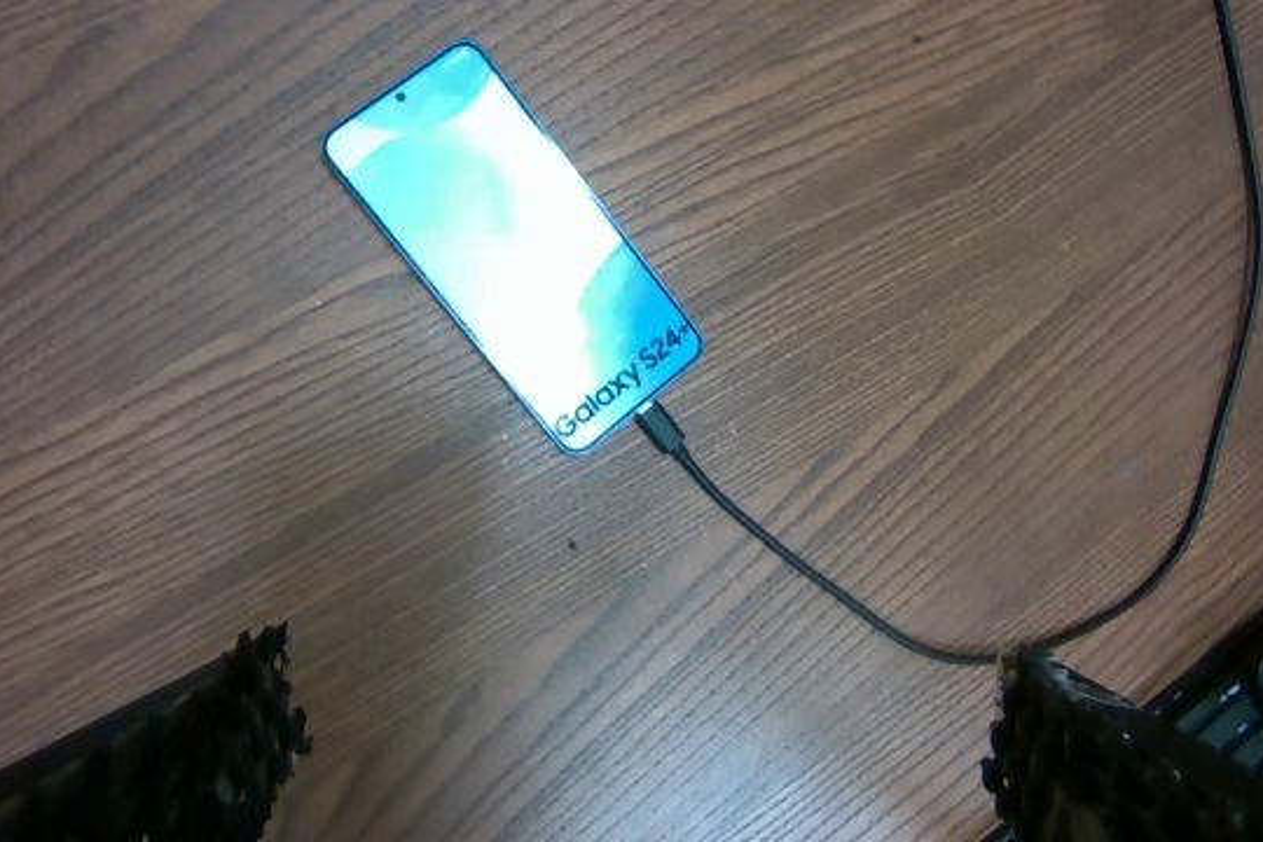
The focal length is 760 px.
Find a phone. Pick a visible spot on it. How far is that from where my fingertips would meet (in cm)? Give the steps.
Where the fingertips would meet: pixel (644, 690), depth ≈ 9.5 cm
Phone: pixel (471, 188), depth ≈ 30.0 cm
Forward = object depth - fingertip depth = 30.0 - 9.5 = 20.5 cm
Right of the fingertips ≈ -7.1 cm
Down from the fingertips ≈ -12.6 cm
Distance = sqrt(forward^2 + right^2 + down^2) = sqrt(20.5^2 + (-7.1)^2 + (-12.6)^2) = 25.1 cm
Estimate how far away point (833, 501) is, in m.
0.35
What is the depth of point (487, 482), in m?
0.31
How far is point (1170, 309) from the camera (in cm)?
39.3
